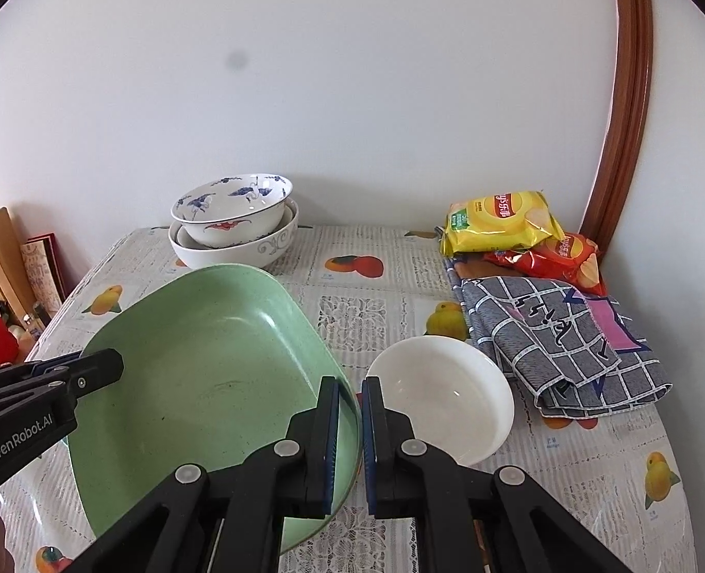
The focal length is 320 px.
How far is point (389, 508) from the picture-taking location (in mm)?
62

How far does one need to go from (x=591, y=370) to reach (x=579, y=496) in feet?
0.473

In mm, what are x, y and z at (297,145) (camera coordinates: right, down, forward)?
(-90, -234, 485)

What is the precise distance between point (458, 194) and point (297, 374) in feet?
1.599

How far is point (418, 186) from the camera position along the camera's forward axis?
52.4cm

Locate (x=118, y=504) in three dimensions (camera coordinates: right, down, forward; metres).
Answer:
(-0.119, 0.108, 0.098)

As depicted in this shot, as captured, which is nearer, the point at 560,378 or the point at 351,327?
the point at 560,378

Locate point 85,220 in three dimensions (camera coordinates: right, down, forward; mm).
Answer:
(-618, -166, 534)

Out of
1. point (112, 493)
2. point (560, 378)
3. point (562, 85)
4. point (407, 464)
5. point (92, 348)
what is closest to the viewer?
point (407, 464)

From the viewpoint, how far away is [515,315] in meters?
0.316

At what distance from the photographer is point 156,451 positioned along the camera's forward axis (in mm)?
126

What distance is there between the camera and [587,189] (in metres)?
0.503

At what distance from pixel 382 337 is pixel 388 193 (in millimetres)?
285

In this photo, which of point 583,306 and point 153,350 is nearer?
point 153,350

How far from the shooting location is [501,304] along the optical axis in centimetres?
32.5

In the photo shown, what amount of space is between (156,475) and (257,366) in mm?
86

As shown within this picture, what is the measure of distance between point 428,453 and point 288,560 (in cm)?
19.5

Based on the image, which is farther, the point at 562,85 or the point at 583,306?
the point at 562,85

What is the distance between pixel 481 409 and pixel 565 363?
130mm

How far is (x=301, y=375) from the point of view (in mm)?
144

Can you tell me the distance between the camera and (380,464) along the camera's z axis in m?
0.071

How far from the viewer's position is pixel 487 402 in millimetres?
238

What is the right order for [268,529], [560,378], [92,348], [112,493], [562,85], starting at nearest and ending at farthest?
[268,529]
[112,493]
[92,348]
[560,378]
[562,85]
